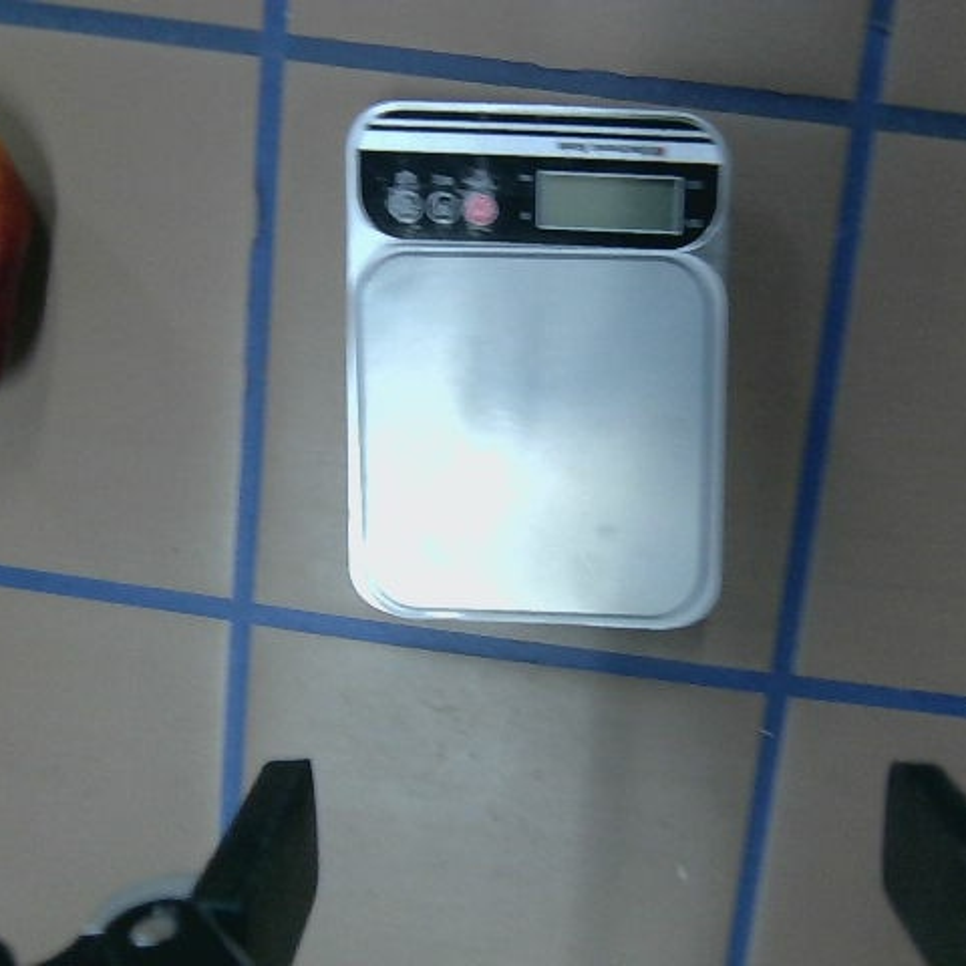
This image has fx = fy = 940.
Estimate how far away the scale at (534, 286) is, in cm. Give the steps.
True size ≈ 20.5 cm
Opposite edges: (530, 621), (538, 108)
Size in the image = sqrt((538 - 530)^2 + (621 - 108)^2) = 513 px
Depth = focal length * true size / size in the image = 940 * 20.5 / 513 = 37.6 cm
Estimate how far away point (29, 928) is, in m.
0.464
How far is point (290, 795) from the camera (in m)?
0.129
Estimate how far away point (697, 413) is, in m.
0.378
